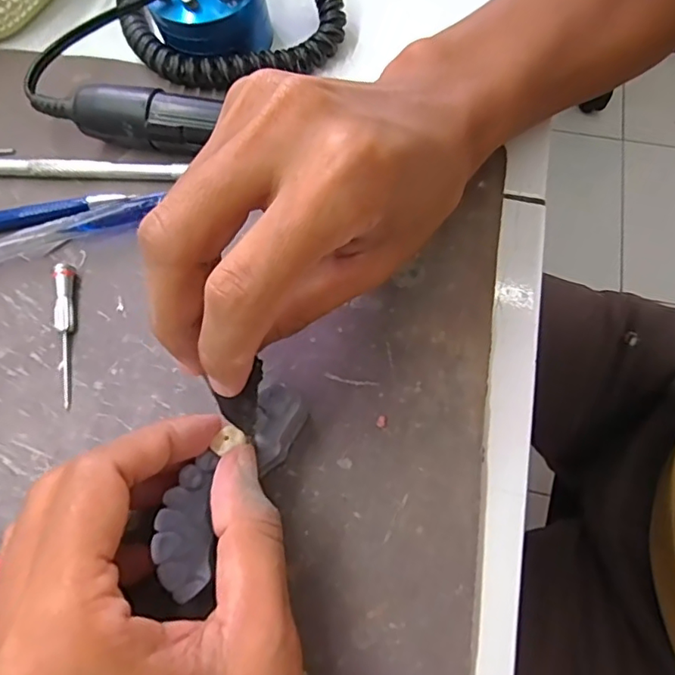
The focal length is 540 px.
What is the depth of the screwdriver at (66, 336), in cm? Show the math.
Opposite edges: (65, 264), (65, 410)
True span parallel to the image plane ≈ 6.0 cm
Apparent span = 410 - 264 = 146 px
Distance = focal length * true span / apparent span = 540 * 6.0 / 146 = 22.2 cm
